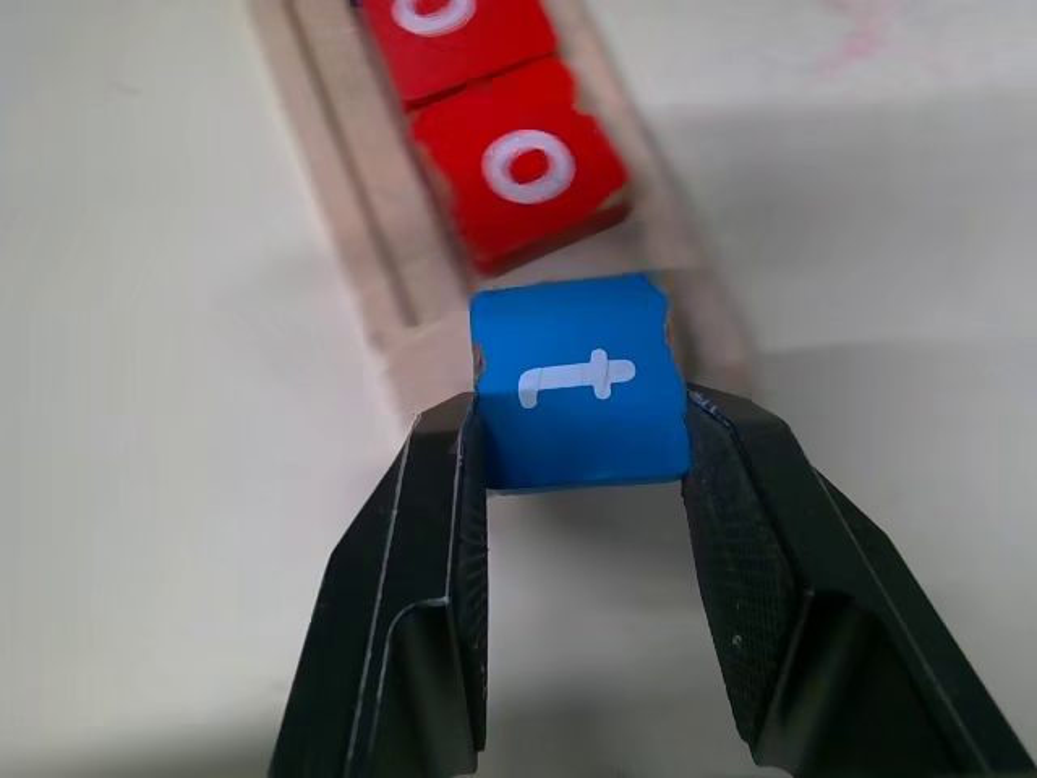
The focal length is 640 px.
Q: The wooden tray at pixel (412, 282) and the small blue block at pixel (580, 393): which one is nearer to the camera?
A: small blue block
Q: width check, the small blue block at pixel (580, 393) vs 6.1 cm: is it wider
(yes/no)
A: No
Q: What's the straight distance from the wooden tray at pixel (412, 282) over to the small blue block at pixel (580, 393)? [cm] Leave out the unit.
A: 5.3
